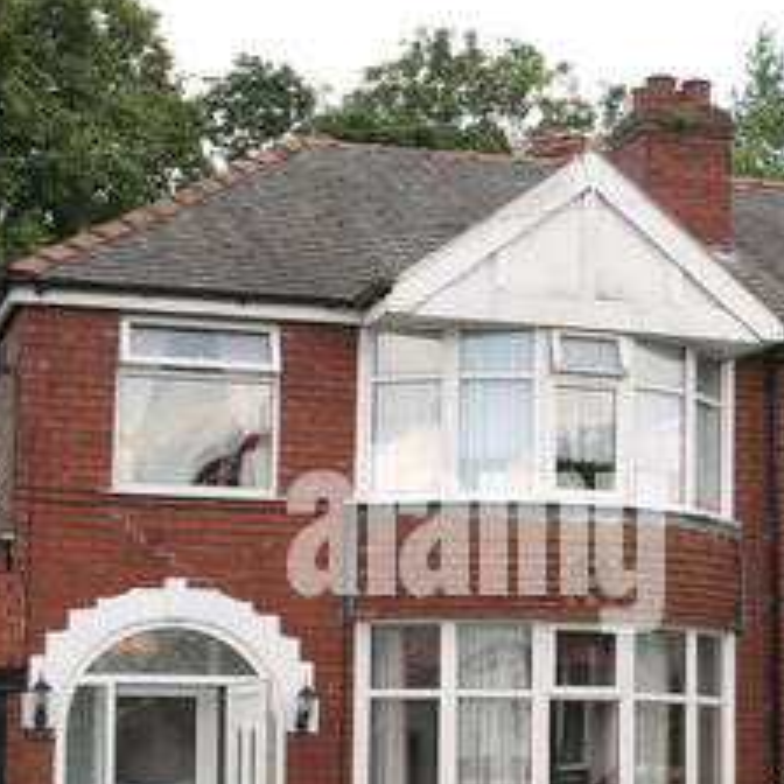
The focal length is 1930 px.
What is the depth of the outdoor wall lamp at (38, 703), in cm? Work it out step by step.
Endpoints: (39, 676), (36, 731)
True span ≈ 41.3 cm
Apparent span = √((39 − 36)² + (731 − 676)²) = 55 px
Distance from the camera = focal length × true span ÷ apparent span = 1930 × 41.3 ÷ 55 = 1449.3 cm
